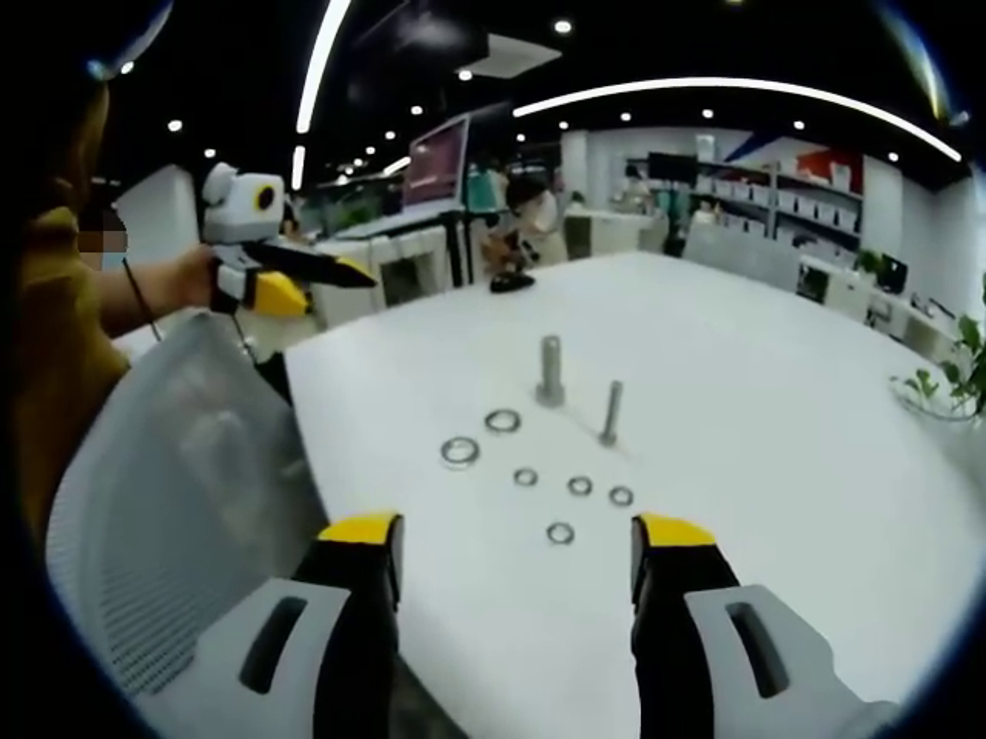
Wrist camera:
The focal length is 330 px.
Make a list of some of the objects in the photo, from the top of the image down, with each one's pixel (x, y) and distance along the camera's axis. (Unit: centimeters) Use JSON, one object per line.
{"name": "computer monitor", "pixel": [661, 167], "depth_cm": 248.6}
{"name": "computer monitor", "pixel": [435, 174], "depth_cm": 74.8}
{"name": "white desk", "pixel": [610, 231], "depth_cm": 272.6}
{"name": "silver metal bolt", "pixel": [550, 393], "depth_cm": 31.7}
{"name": "metal ring washer", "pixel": [506, 421], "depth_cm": 30.4}
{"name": "silver metal bolt", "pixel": [607, 438], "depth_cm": 26.5}
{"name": "metal ring washer", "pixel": [459, 453], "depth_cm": 27.1}
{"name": "metal ring washer", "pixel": [524, 476], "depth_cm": 24.4}
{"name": "metal ring washer", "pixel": [580, 485], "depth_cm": 23.1}
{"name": "metal ring washer", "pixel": [620, 496], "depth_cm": 21.7}
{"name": "metal ring washer", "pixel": [560, 533], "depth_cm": 19.7}

